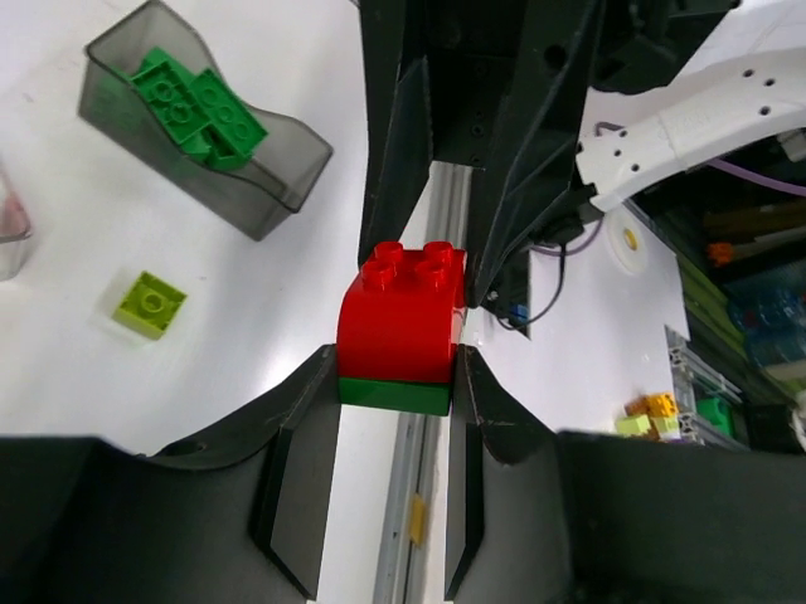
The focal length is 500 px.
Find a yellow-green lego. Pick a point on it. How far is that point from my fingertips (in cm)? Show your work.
Where the fingertips would meet: at (382, 361), depth ≈ 14.9 cm
Yellow-green lego: at (153, 302), depth ≈ 31.9 cm
Ahead = object depth - fingertip depth = 31.9 - 14.9 = 17.0 cm
Right of the fingertips ≈ -15.6 cm
Down from the fingertips ≈ -1.9 cm
Straight-line distance = √(ahead² + right² + down²) = √(17.0² + (-15.6)² + (-1.9)²) = 23.2 cm
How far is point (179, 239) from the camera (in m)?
0.36
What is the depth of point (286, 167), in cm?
41.9
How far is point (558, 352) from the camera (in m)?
0.63
